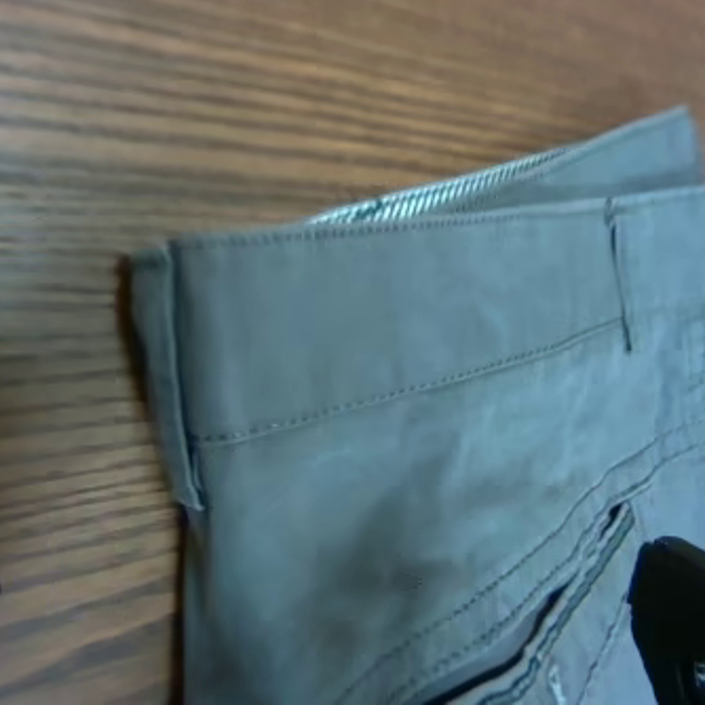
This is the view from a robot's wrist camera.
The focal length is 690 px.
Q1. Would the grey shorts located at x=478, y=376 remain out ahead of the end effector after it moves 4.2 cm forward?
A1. Yes

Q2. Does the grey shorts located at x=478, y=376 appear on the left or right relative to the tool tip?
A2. Right

